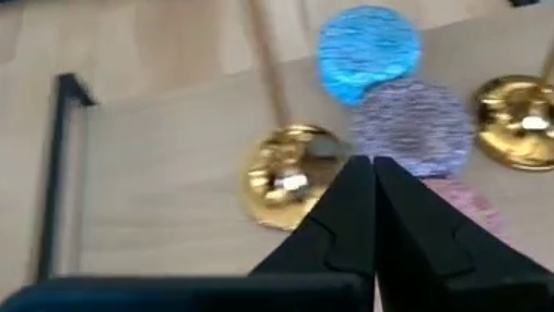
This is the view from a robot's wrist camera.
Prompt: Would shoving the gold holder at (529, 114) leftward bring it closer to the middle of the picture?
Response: yes

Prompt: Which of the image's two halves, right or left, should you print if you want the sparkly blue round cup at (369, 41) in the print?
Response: right

